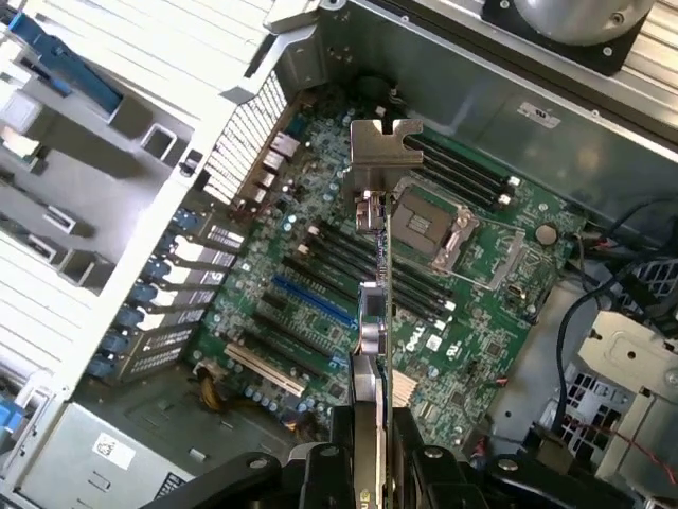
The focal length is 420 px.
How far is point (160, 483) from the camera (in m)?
0.260
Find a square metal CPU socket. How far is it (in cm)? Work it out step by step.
Pixel: (422, 223)
Opposite edges: (407, 244), (431, 203)
Apparent size = √((431 − 407)² + (244 − 203)²) = 48 px
Actual size ≈ 4.7 cm
Depth = focal length × actual size ÷ apparent size = 420 × 4.7 ÷ 48 = 41.1 cm
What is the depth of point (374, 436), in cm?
12.2
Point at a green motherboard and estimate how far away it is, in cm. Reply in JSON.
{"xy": [283, 310], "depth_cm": 41.0}
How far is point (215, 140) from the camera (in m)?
0.274
